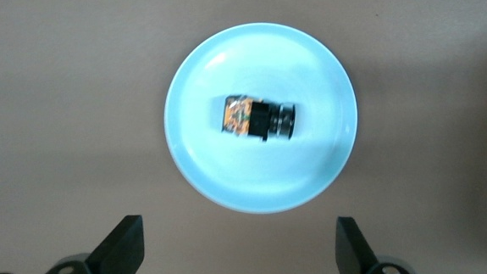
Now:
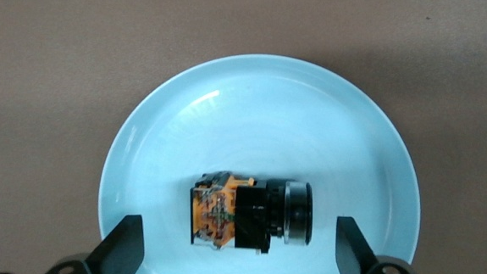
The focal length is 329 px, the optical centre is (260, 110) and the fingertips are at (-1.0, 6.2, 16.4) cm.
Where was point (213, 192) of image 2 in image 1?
[237, 103]
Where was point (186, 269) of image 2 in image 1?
[213, 150]
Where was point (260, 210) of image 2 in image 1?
[265, 115]
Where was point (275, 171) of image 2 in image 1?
[274, 97]
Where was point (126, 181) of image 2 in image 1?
[183, 94]
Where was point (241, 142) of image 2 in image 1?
[255, 78]
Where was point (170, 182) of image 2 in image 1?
[209, 97]
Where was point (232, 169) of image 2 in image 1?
[247, 93]
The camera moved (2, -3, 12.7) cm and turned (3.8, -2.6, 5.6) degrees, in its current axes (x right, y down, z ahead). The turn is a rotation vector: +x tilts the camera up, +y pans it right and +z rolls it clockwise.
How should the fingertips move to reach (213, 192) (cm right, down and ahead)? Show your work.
Same point in image 1: (237, 103)
Lens distortion: small
With the camera's turn undone = (237, 103) rotated by (-3.8, 2.6, -5.6) degrees = (252, 126)
Parallax in y = 126 - 192 = -66 px
Pixels from centre = 126 - 110 = 16 px
Depth = (focal length × move down - pixels from centre × move ahead) / parallax = (329 × (-3) - 16 × 12.7) / (-66) = (-987 - 203.2) / (-66) = -1190.2 / (-66) = 18.0 cm
Right of the camera = (x - centre x) × depth / focal length = (213 - 260) × 18.0 / 329 = -2.6 cm
Down from the camera = (y - centre y) × depth / focal length = (192 - 110) × 18.0 / 329 = 4.5 cm
Offset = (right, down, depth) - fingertips = (-2.6, 4.5, 18.0) - (-1.0, 6.2, 16.4) = (-1.6, -1.7, 1.6) cm
Would closing now pinch that exact spot? no
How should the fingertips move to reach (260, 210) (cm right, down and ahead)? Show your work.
Same point in image 1: (265, 115)
Lens distortion: small
With the camera's turn undone = (265, 115) rotated by (-3.8, 2.6, -5.6) degrees = (282, 136)
Parallax in y = 136 - 210 = -74 px
Pixels from centre = 136 - 110 = 26 px
Depth = (focal length × move down - pixels from centre × move ahead) / parallax = (329 × (-3) - 26 × 12.7) / (-74) = (-987 - 330.2) / (-74) = -1317.2 / (-74) = 17.8 cm
Right of the camera = (x - centre x) × depth / focal length = (260 - 260) × 17.8 / 329 = 0.0 cm
Down from the camera = (y - centre y) × depth / focal length = (210 - 110) × 17.8 / 329 = 5.4 cm
Offset = (right, down, depth) - fingertips = (0.0, 5.4, 17.8) - (-1.0, 6.2, 16.4) = (1.0, -0.8, 1.4) cm
Would closing now pinch that exact spot? maybe
